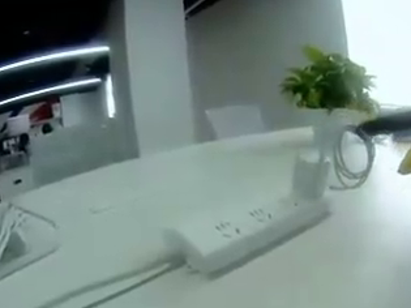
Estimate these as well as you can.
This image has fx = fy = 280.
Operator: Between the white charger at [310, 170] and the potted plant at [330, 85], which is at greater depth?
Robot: the potted plant
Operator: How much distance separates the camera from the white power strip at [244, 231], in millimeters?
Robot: roughly 247 millimeters
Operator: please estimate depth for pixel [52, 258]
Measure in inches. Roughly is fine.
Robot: roughly 10 inches
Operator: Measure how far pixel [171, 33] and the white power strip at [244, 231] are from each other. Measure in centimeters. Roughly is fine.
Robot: roughly 242 centimeters
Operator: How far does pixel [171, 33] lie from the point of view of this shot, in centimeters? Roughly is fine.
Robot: roughly 233 centimeters
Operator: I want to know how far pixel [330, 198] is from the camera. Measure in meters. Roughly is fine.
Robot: roughly 0.36 meters
